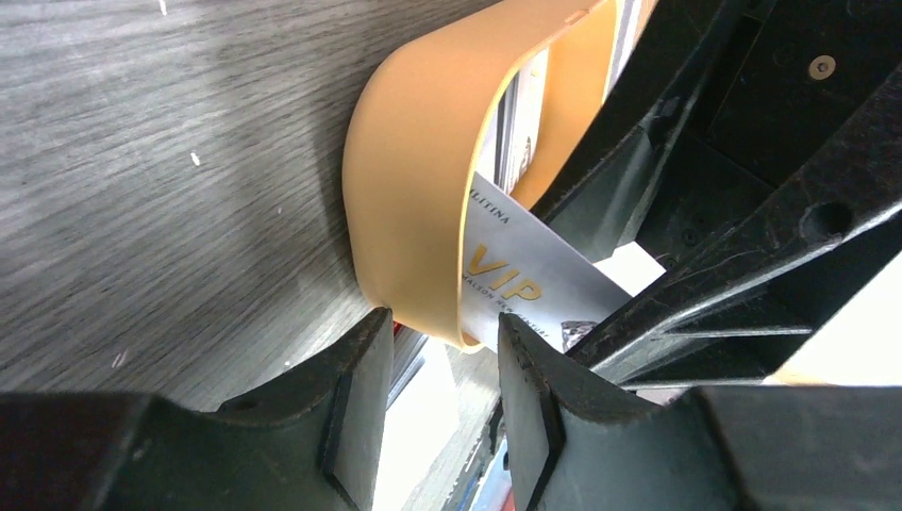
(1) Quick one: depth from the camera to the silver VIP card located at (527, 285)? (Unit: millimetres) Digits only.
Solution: 136
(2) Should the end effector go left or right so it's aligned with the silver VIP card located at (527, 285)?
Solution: right
